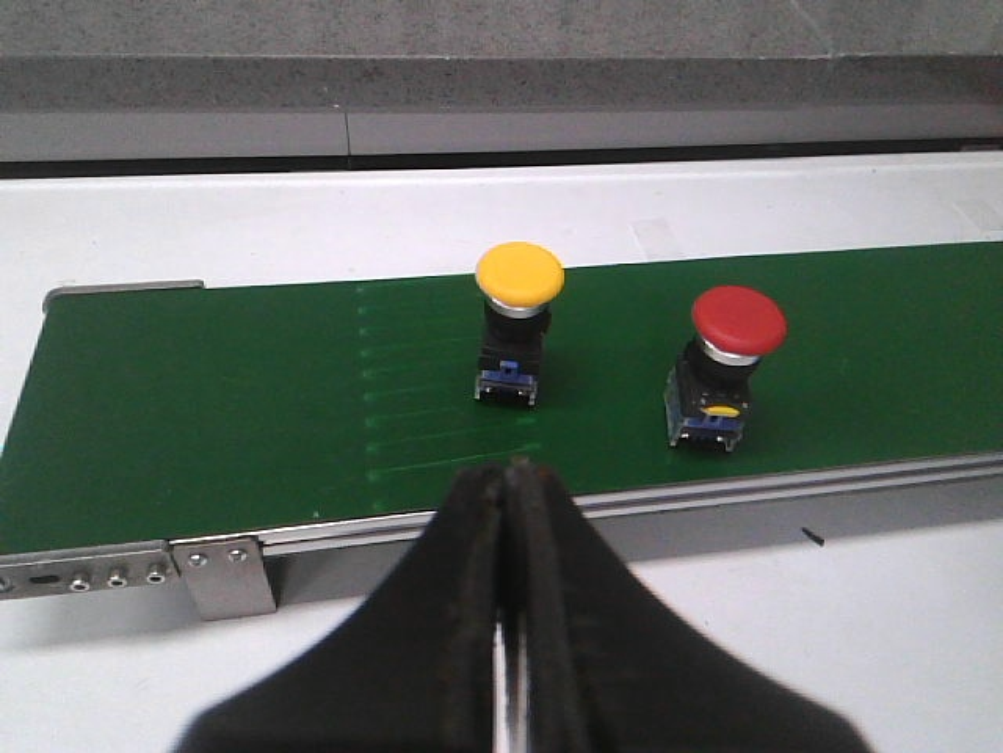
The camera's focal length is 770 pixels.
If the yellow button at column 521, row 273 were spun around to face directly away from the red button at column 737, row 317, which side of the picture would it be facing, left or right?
left
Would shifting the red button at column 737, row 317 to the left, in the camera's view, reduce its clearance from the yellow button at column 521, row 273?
yes
